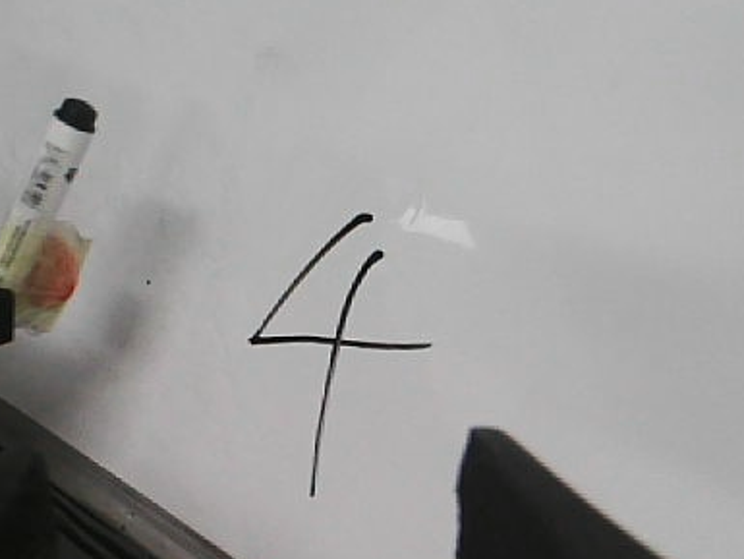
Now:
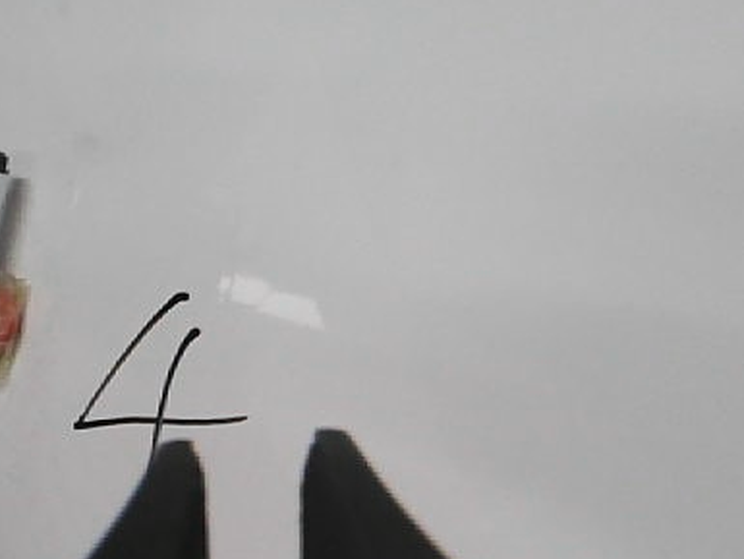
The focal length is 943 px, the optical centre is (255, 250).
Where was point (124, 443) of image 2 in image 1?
[300, 362]
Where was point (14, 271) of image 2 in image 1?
[192, 185]
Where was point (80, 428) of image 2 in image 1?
[255, 343]
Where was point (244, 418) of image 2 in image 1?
[428, 345]
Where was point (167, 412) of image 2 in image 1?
[345, 334]
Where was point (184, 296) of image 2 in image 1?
[367, 218]
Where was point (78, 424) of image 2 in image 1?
[253, 339]
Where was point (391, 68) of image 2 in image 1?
out of view
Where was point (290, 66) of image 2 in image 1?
out of view
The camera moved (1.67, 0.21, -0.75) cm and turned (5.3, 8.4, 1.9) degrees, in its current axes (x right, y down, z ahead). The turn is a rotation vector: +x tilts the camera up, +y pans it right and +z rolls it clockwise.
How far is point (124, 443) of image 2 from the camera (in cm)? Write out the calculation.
Match in image 1: (300, 362)
Lens distortion: small
Without the rotation = (300, 362) rotated by (-5.3, -8.4, -1.9) degrees = (166, 453)
Disparity in x = 166 - 124 = 42 px
Pixels from centre = 166 - 255 = -89 px
Depth = (focal length · move right - pixels from centre · move ahead) / disparity = (943 · 1.67 - (-89) · (-0.75)) / 42 = (1574.81 - 66.75) / 42 = 1508.06 / 42 = 35.9 cm
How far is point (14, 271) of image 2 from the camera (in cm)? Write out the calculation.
Match in image 1: (192, 185)
Lens distortion: small
Without the rotation = (192, 185) rotated by (-5.3, -8.4, -1.9) degrees = (50, 277)
Disparity in x = 50 - 14 = 36 px
Pixels from centre = 50 - 255 = -205 px
Depth = (focal length · move right - pixels from centre · move ahead) / disparity = (943 · 1.67 - (-205) · (-0.75)) / 36 = (1574.81 - 153.75) / 36 = 1421.06 / 36 = 39.5 cm
